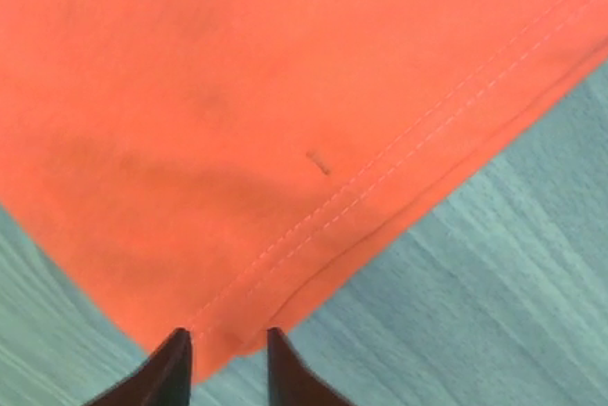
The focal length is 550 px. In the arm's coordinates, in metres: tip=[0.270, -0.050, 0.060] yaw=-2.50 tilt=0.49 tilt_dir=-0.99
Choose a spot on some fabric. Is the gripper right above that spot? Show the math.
Fabric: pixel (211, 119)
Where the gripper would land: (227, 282)
Error right in the image ≈ -0.004 m
Error up in the image ≈ 0.054 m
Image right, in the arm's axes = (cos(yaw), sin(yaw)) = (cos(-2.50), sin(-2.50)) = (-0.801, -0.598)
Image up, in the arm's axes = (-sin(yaw), cos(yaw)) = (0.598, -0.801)
Move = error right × image right + error up × image up = -0.004 × (-0.801, -0.598) + 0.054 × (0.598, -0.801) = (0.035, -0.041) m
Target = tip + move = (0.270, -0.050) + (0.035, -0.041) = (0.305, -0.091) m
Length of the move = √(0.035² + (-0.041)²) = 0.054 m
Lined up (within 0.02 m)? 0.054 ≥ 0.02, so no
